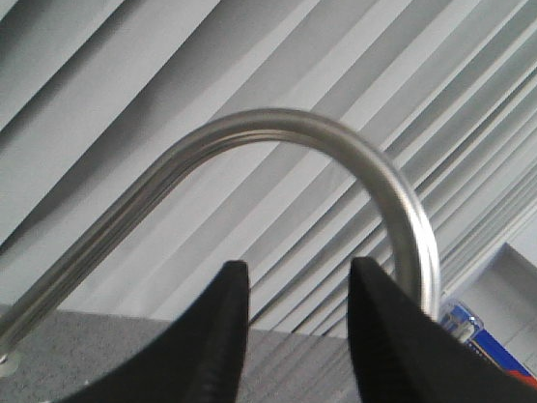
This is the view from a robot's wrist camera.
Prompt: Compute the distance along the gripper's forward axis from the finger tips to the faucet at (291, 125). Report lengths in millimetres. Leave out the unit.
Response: 181

